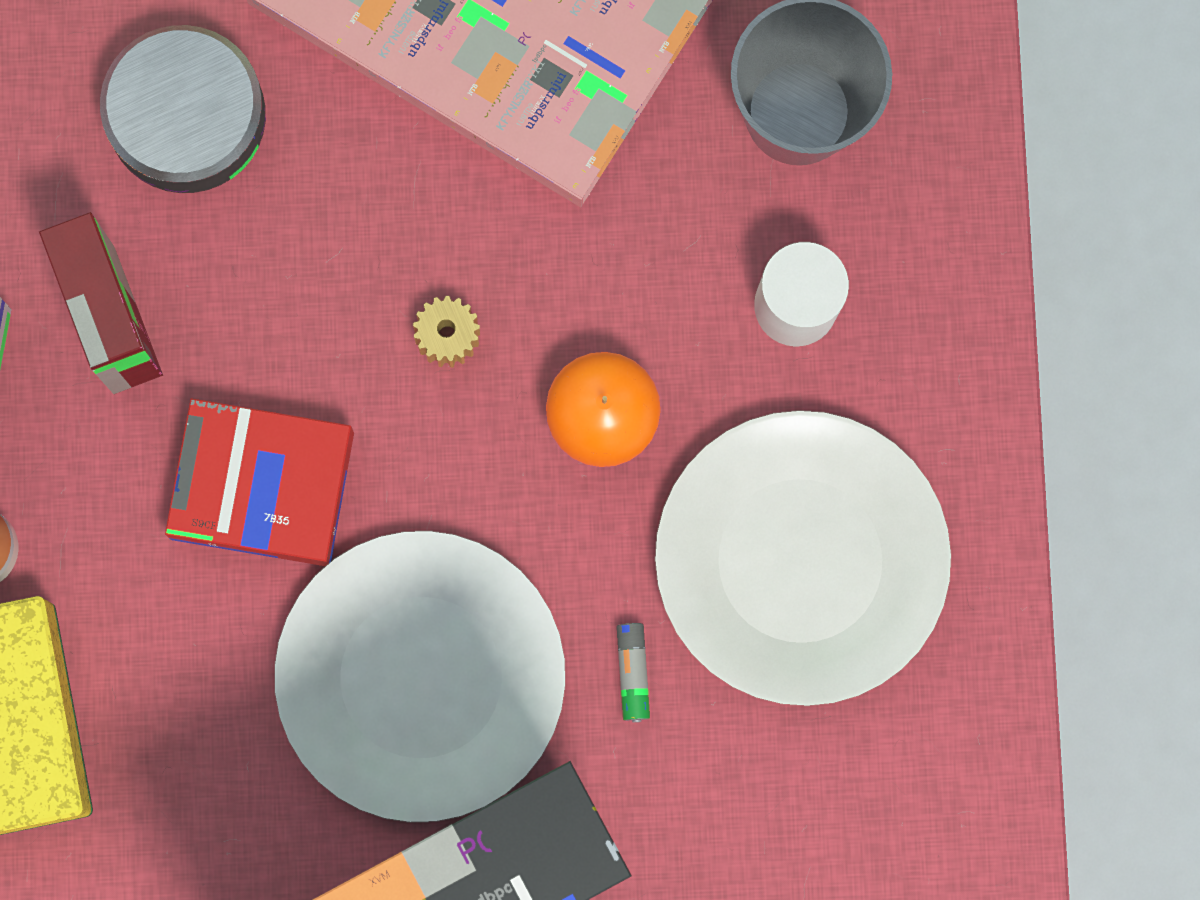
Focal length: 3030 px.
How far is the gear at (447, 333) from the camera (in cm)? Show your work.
Actual span ≈ 3.6 cm
Opposite edges: (444, 299), (450, 366)
Span in pixels = √((450 − 444)² + (366 − 299)²) = 67 px
Distance = focal length × actual span / span in pixels = 3030 × 3.6 / 67 = 162.8 cm
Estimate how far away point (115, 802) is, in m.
1.577
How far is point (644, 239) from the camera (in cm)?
162.3
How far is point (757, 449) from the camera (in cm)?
159.4
